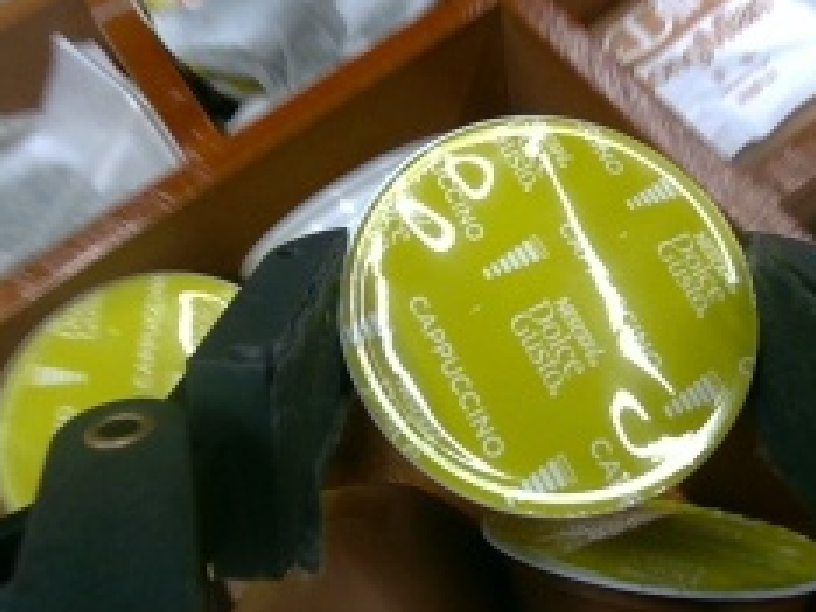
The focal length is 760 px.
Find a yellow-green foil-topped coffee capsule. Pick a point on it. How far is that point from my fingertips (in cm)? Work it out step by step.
Where the fingertips would meet: at (538, 278), depth ≈ 11.2 cm
Yellow-green foil-topped coffee capsule: at (548, 312), depth ≈ 8.4 cm
Ahead = object depth - fingertip depth = 8.4 - 11.2 = -2.8 cm
Right of the fingertips ≈ -0.1 cm
Down from the fingertips ≈ 0.2 cm
Distance = √(ahead² + right² + down²) = √((-2.8)² + (-0.1)² + 0.2²) = 2.8 cm
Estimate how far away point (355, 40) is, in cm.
15.3
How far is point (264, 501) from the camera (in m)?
0.068
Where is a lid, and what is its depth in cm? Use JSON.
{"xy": [106, 351], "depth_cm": 13.0}
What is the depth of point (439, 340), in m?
0.083
